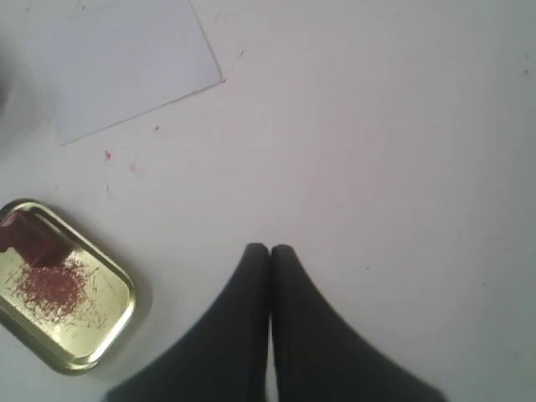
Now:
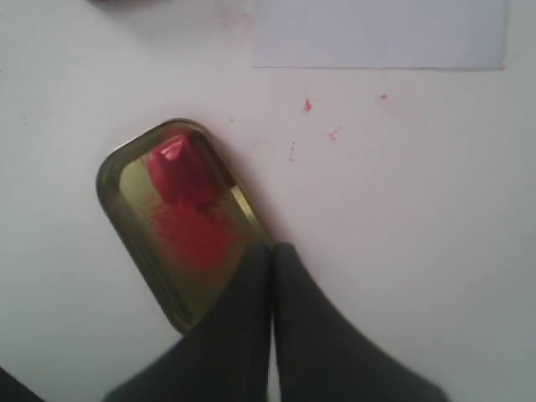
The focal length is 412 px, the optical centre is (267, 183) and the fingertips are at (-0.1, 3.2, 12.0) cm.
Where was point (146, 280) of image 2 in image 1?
[27, 346]
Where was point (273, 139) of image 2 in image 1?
[91, 188]
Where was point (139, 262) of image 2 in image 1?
[17, 332]
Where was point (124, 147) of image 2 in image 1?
out of view
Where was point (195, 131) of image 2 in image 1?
[31, 206]
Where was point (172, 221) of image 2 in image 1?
[33, 285]
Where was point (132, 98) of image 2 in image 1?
out of view
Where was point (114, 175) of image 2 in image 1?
out of view
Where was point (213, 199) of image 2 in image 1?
[60, 253]
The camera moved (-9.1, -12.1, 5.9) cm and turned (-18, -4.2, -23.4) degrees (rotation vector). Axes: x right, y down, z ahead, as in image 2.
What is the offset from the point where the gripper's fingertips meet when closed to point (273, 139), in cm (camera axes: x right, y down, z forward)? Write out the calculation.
In image 1: (91, 188)
Lens distortion: small
With the camera's turn undone = (91, 188) rotated by (18, 4.2, 23.4) degrees = (154, -9)
Disparity in y = -9 − 139 = -148 px
Pixels from centre = -9 − 183 = -192 px
Depth = (focal length × move down − pixels from centre × move ahead) / disparity = (412 × (-12.1) − (-192) × 5.9) / (-148) = (-4985.2 − (-1132.8)) / (-148) = -3852.4 / (-148) = 26.0 cm
Right of the camera = (x − centre x) × depth / focal length = (273 − 267) × 26.0 / 412 = 0.4 cm
Down from the camera = (y − centre y) × depth / focal length = (139 − 183) × 26.0 / 412 = -2.8 cm
From the fingertips = (right, down, depth) − fingertips = (0.4, -2.8, 26.0) − (-0.1, 3.2, 12.0) = (0.5, -6.0, 14.0) cm
Between the fingers? no
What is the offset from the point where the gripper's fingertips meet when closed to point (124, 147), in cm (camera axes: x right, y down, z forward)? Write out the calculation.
In image 1: out of view, so can't triangulate
Estimated depth ≈ 26.6 cm
Right of the camera = (x − centre x) × depth / focal length = (124 − 267) × 26.6 / 412 = -9.2 cm
Down from the camera = (y − centre y) × depth / focal length = (147 − 183) × 26.6 / 412 = -2.3 cm
From the fingertips = (right, down, depth) − fingertips = (-9.2, -2.3, 26.6) − (-0.1, 3.2, 12.0) = (-9.1, -5.5, 14.6) cm
Between the fingers? no
